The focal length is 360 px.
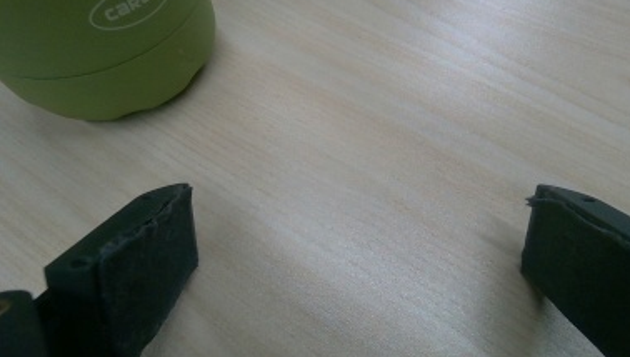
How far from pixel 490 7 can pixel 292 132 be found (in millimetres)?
100

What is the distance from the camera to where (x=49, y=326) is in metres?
0.055

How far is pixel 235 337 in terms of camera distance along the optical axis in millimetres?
93

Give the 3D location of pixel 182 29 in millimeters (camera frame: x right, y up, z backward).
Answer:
(-40, 45, -108)

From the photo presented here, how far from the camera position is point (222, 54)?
0.447ft

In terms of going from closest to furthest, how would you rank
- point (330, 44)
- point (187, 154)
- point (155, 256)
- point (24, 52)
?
1. point (155, 256)
2. point (24, 52)
3. point (187, 154)
4. point (330, 44)

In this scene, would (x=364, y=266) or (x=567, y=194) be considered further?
(x=364, y=266)

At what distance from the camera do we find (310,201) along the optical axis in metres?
0.110

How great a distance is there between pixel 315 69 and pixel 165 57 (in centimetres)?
5.1

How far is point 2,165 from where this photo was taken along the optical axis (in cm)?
11.7

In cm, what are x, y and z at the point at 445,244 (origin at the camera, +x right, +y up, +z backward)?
(3.7, -1.9, -10.3)

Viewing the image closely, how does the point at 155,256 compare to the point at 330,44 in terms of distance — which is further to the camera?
the point at 330,44

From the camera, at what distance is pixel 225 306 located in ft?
0.317

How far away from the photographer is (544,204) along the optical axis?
7.5 centimetres

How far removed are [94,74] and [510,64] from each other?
138mm

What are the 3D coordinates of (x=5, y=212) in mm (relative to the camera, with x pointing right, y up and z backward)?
(-92, -10, -110)

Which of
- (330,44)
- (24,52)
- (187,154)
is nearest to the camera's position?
(24,52)

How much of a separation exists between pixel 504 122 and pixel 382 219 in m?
0.056

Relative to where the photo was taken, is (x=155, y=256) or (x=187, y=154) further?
(x=187, y=154)

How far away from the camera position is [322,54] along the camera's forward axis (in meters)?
0.135

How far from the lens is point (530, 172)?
4.41 inches

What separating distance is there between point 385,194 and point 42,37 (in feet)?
0.320

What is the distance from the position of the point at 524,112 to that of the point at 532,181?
0.086ft
